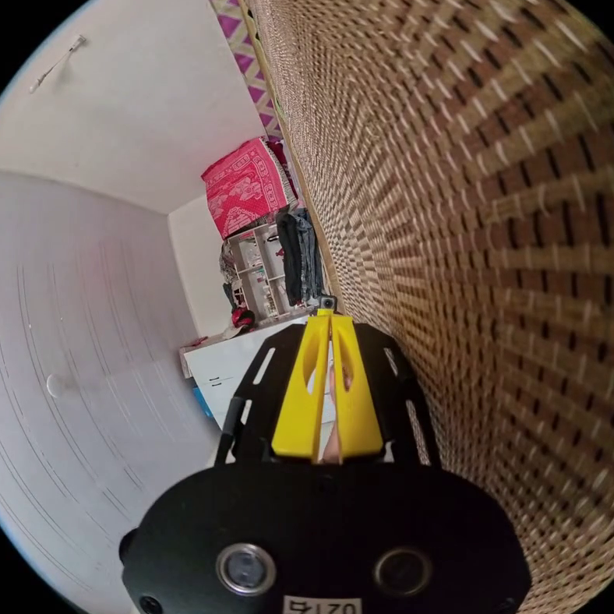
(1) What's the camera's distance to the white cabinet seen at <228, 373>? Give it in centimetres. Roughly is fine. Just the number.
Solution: 251
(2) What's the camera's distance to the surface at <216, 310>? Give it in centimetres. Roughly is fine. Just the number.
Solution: 304
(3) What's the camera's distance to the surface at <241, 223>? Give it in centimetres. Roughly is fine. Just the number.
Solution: 241
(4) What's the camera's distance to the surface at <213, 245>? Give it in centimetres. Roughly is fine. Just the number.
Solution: 291
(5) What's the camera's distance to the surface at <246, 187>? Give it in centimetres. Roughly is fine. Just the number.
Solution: 226
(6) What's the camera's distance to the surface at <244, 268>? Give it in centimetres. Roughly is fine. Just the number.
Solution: 279
